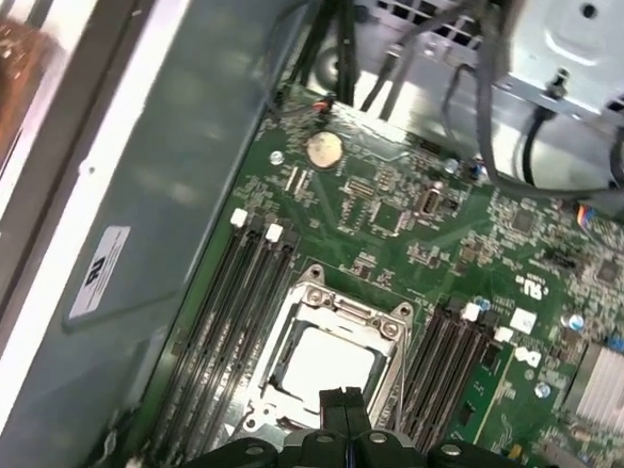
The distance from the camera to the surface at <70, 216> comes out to 9 cm.
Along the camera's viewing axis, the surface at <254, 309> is 24 cm out.
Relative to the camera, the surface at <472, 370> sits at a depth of 23 cm.
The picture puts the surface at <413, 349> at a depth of 24 cm.
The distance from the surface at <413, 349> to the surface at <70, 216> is 20 cm.
